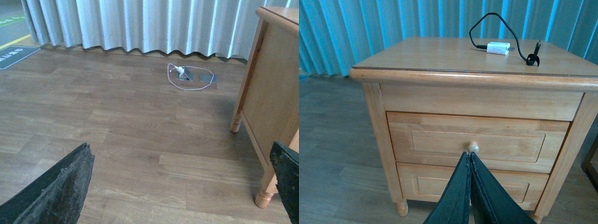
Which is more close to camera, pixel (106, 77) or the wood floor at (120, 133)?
the wood floor at (120, 133)
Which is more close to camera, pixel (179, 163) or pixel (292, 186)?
pixel (292, 186)
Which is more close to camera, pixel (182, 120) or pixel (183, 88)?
pixel (182, 120)
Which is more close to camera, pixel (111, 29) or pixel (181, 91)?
pixel (181, 91)
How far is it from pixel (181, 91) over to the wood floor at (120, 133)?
approximately 0.501 m
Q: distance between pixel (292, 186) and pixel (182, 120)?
approximately 0.982 m
